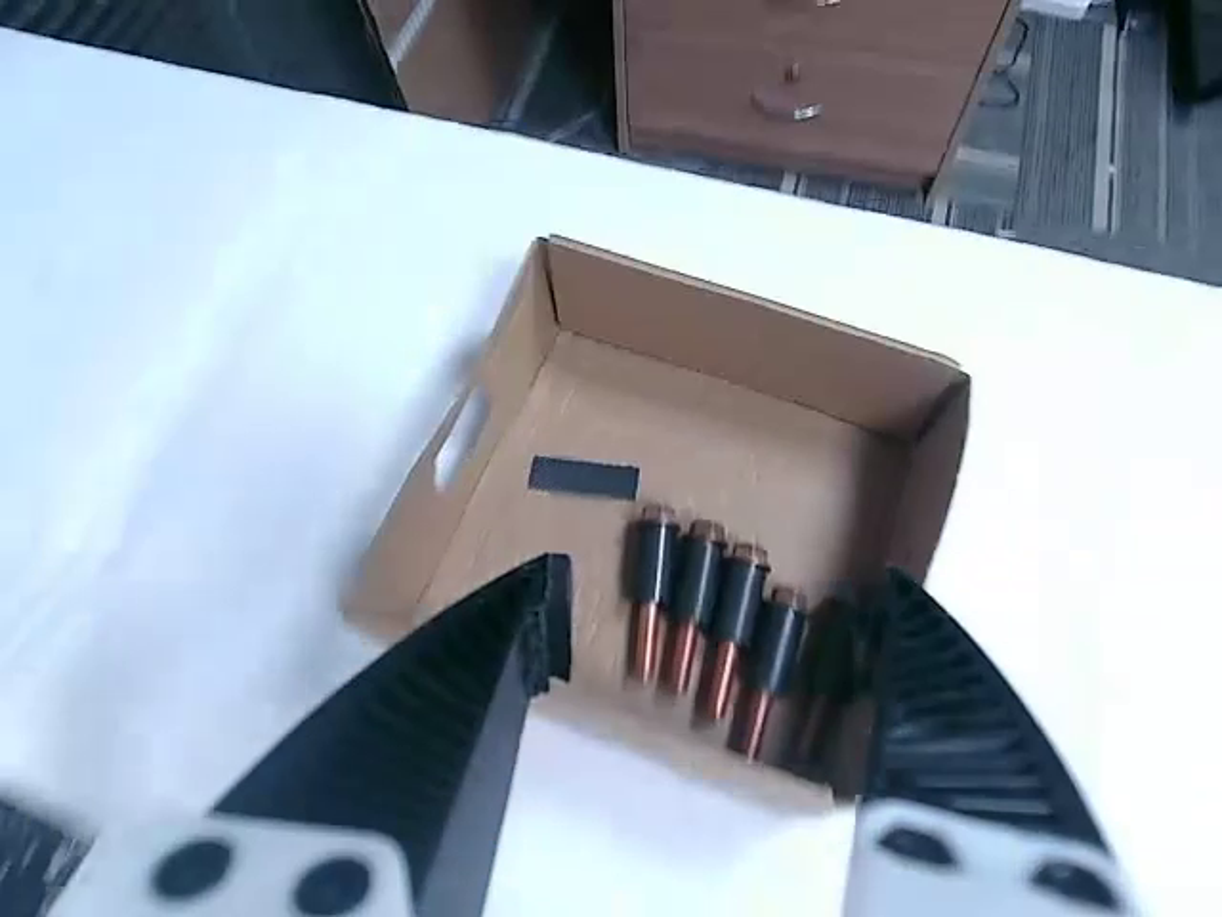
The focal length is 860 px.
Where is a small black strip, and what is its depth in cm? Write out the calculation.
Location: (585, 478)
Edge pixels: (530, 472), (638, 483)
Apparent span = sqrt((638 - 530)^2 + (483 - 472)^2) = 109 px
True span: about 5.0 cm
Distance = focal length * true span / apparent span = 860 * 5.0 / 109 = 39.4 cm
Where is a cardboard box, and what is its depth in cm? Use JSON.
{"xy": [745, 318], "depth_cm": 36.2}
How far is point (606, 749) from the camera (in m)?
0.344
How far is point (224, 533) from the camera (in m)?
0.387
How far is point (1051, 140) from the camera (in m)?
1.353
